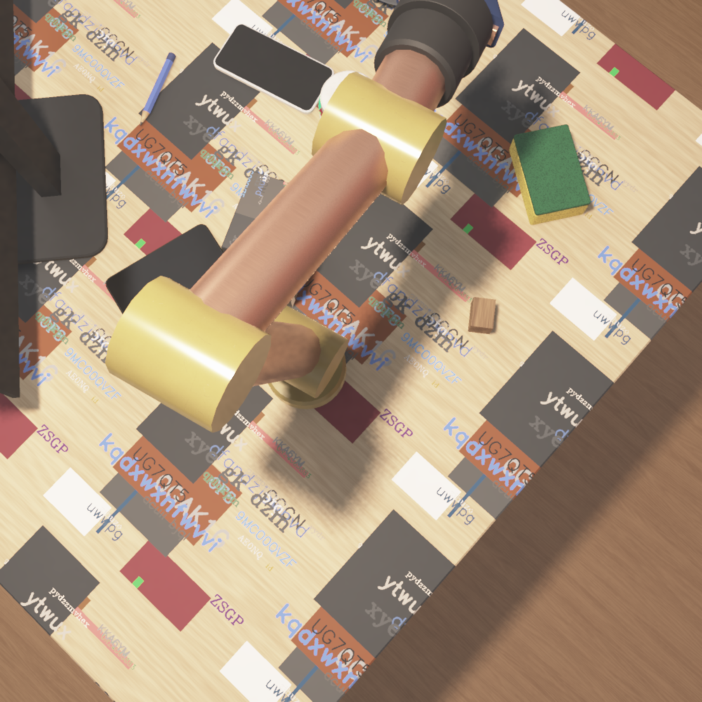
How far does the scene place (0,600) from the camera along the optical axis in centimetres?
189.5

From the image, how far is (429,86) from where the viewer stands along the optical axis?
683 millimetres

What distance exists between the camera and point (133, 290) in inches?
42.17

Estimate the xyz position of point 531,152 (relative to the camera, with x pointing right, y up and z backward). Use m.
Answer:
(0.220, 0.242, -1.070)

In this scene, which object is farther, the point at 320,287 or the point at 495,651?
the point at 495,651

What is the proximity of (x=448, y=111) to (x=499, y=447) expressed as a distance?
1.427 feet

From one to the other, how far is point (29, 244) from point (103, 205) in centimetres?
10.2

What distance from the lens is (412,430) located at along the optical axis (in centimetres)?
103.9

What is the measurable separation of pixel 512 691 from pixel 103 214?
4.371 ft

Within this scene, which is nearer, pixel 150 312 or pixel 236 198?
pixel 150 312

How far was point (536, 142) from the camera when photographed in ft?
3.520

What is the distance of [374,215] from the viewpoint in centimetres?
109.7

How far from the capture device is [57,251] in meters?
1.081

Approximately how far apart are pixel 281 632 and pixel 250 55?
0.720 meters

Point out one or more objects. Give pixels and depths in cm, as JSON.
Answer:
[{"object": "sponge", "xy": [549, 174], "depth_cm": 106.4}]

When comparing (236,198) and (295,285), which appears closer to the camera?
(295,285)

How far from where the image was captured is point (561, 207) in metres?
1.055

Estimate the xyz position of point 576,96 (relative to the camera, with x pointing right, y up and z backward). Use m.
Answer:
(0.291, 0.328, -1.128)
